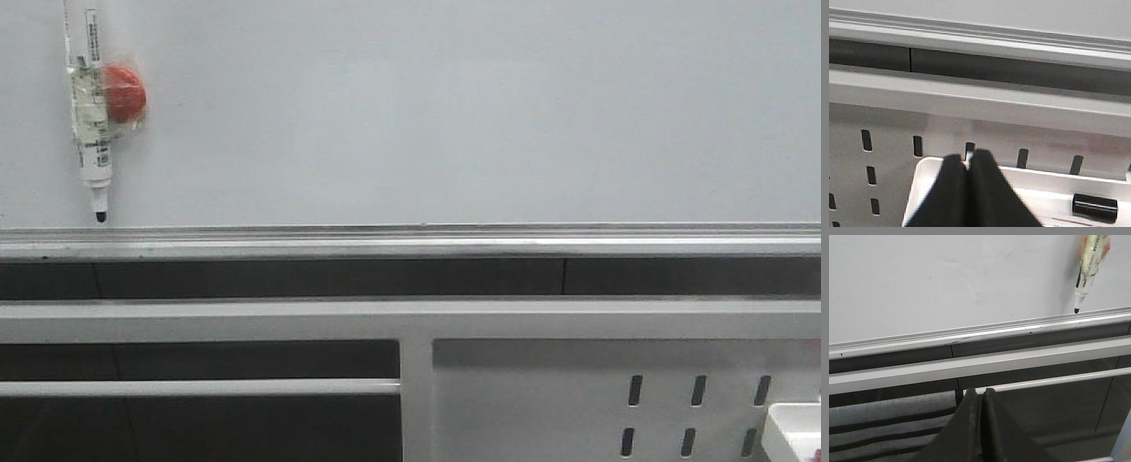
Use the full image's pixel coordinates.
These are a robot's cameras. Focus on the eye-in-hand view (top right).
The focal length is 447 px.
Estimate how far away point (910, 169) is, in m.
0.370
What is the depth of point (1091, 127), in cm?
30.9
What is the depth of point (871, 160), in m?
0.368
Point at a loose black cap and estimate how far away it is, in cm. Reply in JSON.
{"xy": [1094, 206], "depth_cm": 34.2}
